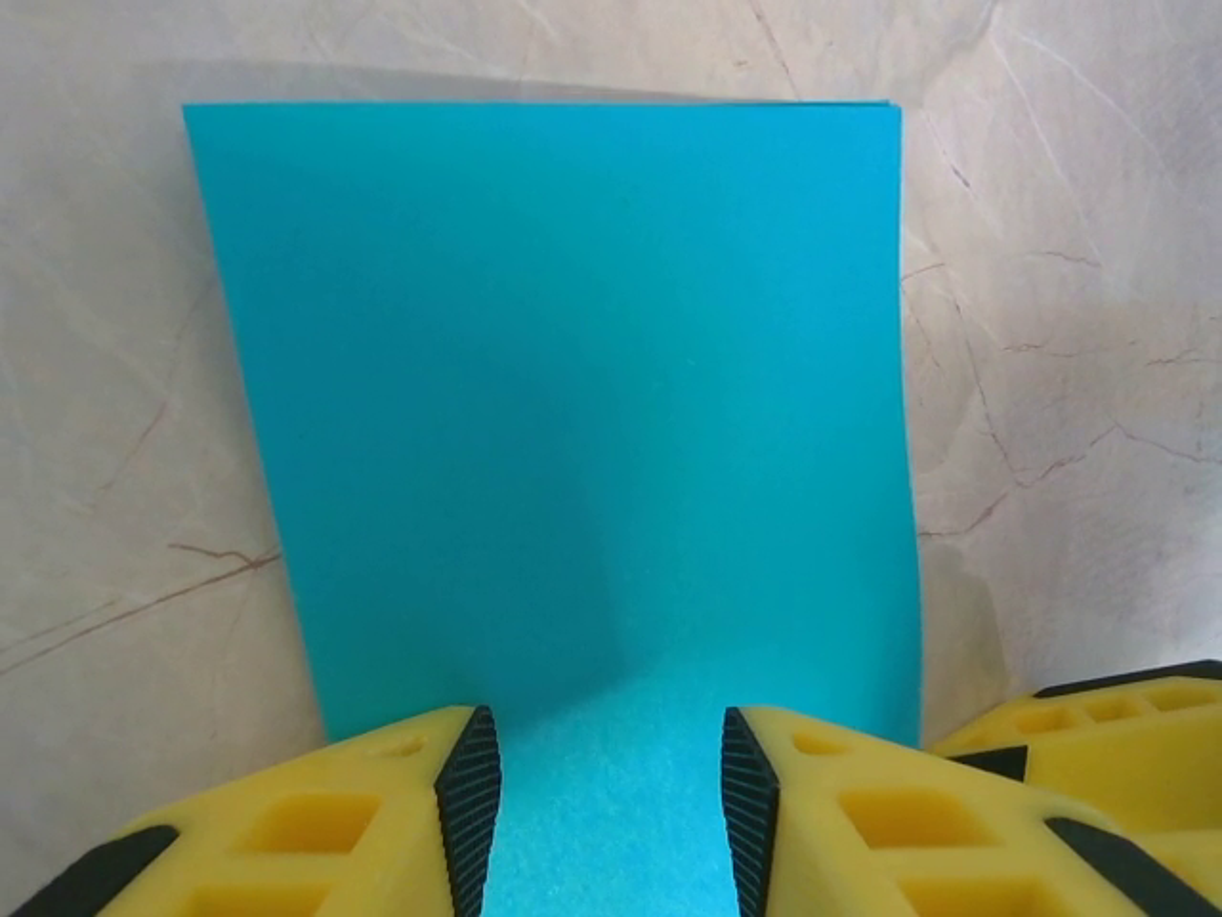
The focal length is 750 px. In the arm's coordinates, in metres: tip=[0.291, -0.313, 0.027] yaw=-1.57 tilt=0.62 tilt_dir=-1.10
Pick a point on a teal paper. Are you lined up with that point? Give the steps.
Teal paper: at (569, 352)
Going straight down, the gripper lands at: (573, 716)
Offset right in the picture: about 0.000 m
Offset up in the picture: about 0.048 m
Picture right, in the arm's axes = (cos(yaw), sin(yaw)) = (cos(-1.57), sin(-1.57)) = (0.001, -1.000)
Picture up, in the arm's axes = (-sin(yaw), cos(yaw)) = (1.000, 0.001)
Move = offset right * picture right + offset up * picture up = 0.000 * (0.001, -1.000) + 0.048 * (1.000, 0.001) = (0.048, 0.000) m
Target = tip + move = (0.291, -0.313) + (0.048, 0.000) = (0.339, -0.313) m
Distance to move = sqrt(0.048^2 + 0.000^2) = 0.048 m
Lined up (within 0.02 m)? 0.048 >= 0.02, so no
